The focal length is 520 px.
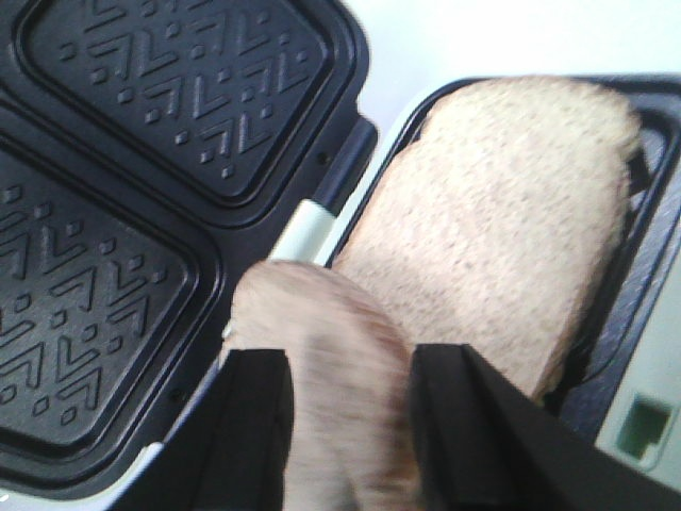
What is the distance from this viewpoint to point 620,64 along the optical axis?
0.682ft

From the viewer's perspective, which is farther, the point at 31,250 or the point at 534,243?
the point at 31,250

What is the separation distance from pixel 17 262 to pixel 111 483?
3.97 inches

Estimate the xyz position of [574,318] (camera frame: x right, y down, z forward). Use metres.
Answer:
(0.071, 0.023, 0.158)

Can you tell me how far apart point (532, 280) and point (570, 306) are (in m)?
0.01

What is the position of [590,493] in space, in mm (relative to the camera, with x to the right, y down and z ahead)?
(33, 33, 69)

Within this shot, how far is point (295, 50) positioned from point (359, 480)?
7.62 inches

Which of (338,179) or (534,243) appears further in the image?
(338,179)

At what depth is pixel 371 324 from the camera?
14.8 cm

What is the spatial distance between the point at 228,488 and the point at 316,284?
8.5 centimetres

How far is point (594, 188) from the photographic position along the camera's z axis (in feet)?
0.55

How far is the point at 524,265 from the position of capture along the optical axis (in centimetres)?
17.0

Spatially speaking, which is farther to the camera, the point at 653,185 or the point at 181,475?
the point at 653,185

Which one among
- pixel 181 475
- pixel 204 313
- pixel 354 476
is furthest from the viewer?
pixel 204 313

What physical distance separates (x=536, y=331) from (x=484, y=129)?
0.09m

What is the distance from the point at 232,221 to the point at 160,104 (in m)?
0.06

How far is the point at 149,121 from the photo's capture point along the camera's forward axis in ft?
0.72

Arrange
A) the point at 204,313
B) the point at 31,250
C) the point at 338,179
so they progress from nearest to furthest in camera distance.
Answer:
the point at 31,250
the point at 204,313
the point at 338,179

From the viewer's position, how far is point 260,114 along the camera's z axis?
0.25m

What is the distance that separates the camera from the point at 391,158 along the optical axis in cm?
25.5

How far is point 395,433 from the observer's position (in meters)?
0.13

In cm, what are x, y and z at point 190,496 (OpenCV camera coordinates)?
(-2.1, 3.6, 7.5)

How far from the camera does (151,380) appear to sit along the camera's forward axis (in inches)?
9.19
